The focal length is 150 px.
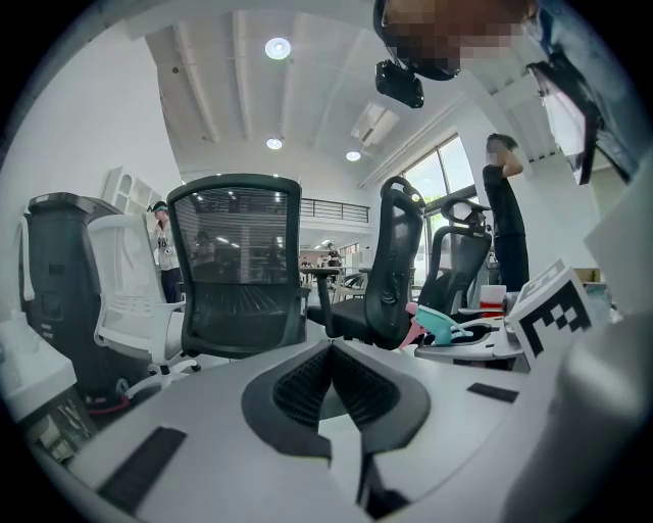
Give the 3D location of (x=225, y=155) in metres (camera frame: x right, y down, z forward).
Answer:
(-3.690, -3.889, 4.307)

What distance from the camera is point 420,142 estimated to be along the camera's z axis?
10.493 feet

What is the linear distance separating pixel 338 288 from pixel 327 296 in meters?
1.358

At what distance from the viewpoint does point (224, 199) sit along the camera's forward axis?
1.254ft

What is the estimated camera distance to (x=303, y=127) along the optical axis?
4.090 meters

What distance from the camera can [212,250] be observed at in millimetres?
443

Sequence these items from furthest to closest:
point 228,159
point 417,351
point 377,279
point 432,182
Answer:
point 228,159 > point 432,182 > point 377,279 > point 417,351

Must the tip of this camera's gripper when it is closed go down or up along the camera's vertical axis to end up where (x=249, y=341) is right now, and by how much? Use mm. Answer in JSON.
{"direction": "down", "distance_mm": 214}

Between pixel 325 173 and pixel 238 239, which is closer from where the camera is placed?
pixel 238 239

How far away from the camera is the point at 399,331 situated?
61.3 centimetres

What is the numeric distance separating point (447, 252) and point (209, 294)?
1.120 metres

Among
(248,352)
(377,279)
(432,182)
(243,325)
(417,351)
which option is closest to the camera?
(417,351)

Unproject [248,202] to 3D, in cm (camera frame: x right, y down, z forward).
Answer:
(-22.8, -17.4, 39.7)

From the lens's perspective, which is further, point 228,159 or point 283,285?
point 228,159

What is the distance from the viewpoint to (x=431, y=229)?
12.786 ft

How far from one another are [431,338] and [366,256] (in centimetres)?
534.7

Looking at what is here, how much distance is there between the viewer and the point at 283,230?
446 millimetres

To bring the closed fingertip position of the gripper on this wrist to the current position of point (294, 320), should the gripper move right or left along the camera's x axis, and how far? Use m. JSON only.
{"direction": "left", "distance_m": 0.124}

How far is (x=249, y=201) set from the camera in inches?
15.60

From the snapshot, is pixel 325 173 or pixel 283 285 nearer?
pixel 283 285

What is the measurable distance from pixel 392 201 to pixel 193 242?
73.2cm

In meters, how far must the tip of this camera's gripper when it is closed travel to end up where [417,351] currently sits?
0.129

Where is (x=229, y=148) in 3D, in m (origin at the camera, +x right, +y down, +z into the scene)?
(-3.590, -4.159, 4.258)

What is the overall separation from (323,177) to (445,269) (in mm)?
5533

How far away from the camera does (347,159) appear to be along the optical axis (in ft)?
17.105

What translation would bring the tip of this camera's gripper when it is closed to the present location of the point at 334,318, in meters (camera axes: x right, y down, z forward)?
(0.020, 0.211, 0.608)

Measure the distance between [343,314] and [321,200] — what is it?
516.7cm
